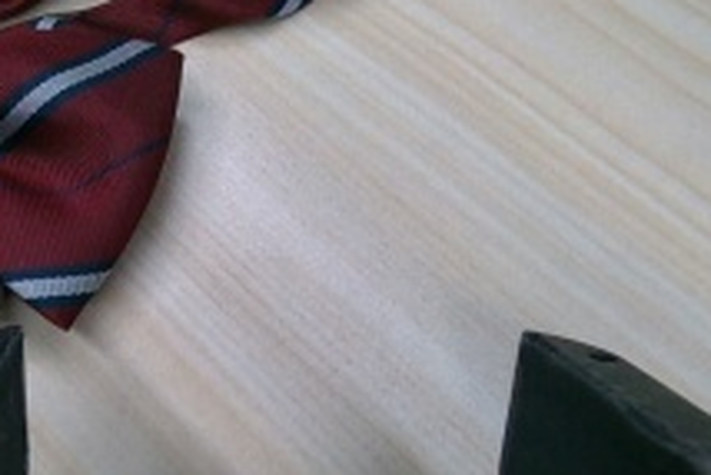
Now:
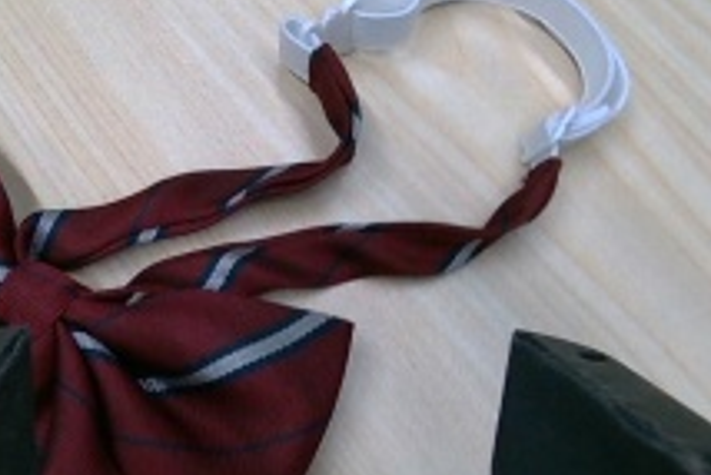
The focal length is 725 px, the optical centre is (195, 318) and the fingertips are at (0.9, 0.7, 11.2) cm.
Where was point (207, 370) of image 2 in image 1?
[23, 104]
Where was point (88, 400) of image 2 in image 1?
out of view
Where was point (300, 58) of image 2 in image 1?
out of view
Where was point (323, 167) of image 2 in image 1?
out of view
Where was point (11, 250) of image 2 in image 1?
out of view
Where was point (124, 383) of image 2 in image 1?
out of view
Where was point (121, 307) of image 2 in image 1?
out of view
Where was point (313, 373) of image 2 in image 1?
[141, 95]
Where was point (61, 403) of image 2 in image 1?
out of view
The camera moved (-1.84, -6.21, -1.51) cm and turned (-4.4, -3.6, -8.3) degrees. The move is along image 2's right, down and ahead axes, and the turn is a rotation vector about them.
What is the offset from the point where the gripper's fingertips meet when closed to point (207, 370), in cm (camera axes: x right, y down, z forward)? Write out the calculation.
In image 1: (23, 104)
Lens distortion: small
Without the rotation = (23, 104) rotated by (4.4, 3.6, 8.3) degrees = (103, 25)
Shift in y = 25 - 370 = -345 px
Pixels from centre = 25 - 318 = -293 px
Depth = (focal length × move down - pixels from centre × move ahead) / shift = (725 × (-6.21) - (-293) × (-1.51)) / (-345) = (-4502.25 - 442.43) / (-345) = -4944.68 / (-345) = 14.3 cm
Right of the camera = (x - centre x) × depth / focal length = (207 - 195) × 14.3 / 725 = 0.2 cm
Down from the camera = (y - centre y) × depth / focal length = (370 - 318) × 14.3 / 725 = 1.0 cm
Offset = (right, down, depth) - fingertips = (0.2, 1.0, 14.3) - (0.9, 0.7, 11.2) = (-0.7, 0.3, 3.1) cm
Between the fingers? no
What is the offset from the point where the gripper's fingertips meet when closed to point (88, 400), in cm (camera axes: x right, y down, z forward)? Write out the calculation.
In image 1: out of view, so can't triangulate
Depth ≈ 14.2 cm
Right of the camera = (x - centre x) × depth / focal length = (88 - 195) × 14.2 / 725 = -2.1 cm
Down from the camera = (y - centre y) × depth / focal length = (400 - 318) × 14.2 / 725 = 1.6 cm
Offset = (right, down, depth) - fingertips = (-2.1, 1.6, 14.2) - (0.9, 0.7, 11.2) = (-3.0, 0.9, 3.0) cm
Between the fingers? no
